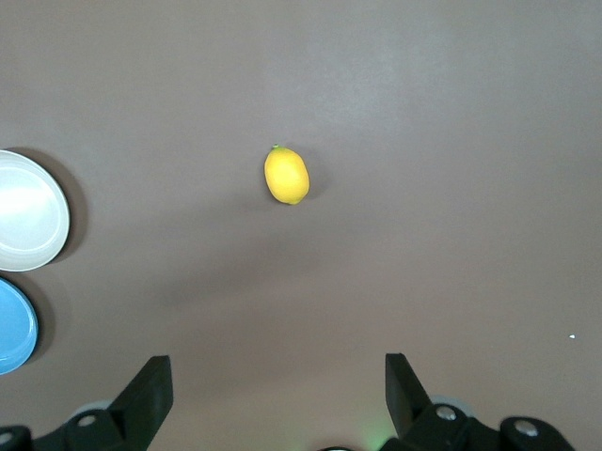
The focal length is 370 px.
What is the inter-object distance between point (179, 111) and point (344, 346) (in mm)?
476

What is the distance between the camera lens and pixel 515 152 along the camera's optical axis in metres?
0.56

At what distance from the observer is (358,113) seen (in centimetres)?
55.4

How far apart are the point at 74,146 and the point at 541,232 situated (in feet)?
2.51

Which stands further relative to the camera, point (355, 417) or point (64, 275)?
point (355, 417)

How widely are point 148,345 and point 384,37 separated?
0.64 meters

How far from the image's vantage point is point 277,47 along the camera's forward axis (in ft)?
1.76

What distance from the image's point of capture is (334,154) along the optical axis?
22.37 inches

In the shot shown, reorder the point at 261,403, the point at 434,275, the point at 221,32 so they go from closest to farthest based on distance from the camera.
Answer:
the point at 221,32 → the point at 434,275 → the point at 261,403

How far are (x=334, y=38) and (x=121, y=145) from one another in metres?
0.36

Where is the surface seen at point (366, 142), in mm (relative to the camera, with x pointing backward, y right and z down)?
(-564, 97, -131)

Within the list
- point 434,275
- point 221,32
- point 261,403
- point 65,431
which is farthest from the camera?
point 261,403

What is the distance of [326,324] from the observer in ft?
2.07

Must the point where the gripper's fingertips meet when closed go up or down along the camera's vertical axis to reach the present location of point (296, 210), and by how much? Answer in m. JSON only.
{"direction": "up", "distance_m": 0.086}

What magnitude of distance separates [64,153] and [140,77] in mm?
175

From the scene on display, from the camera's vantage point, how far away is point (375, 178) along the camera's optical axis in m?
0.58

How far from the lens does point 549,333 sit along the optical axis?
63.0cm

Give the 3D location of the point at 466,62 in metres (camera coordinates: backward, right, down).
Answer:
(-0.536, 0.241, -0.245)

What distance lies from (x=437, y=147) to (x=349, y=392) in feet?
1.48

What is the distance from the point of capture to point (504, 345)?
2.085 ft

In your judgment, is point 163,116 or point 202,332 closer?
point 163,116

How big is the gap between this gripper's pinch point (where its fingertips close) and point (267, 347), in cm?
50.2

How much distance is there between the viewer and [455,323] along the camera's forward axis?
62.8 centimetres

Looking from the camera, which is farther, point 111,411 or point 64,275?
point 64,275

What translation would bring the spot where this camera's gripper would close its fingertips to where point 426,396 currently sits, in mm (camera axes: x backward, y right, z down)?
(47, 51, -5)

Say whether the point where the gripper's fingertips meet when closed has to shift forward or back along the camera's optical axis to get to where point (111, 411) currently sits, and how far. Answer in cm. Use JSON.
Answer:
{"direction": "back", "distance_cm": 5.1}

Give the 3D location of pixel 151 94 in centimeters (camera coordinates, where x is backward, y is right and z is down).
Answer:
(-55.2, -23.1, -20.3)
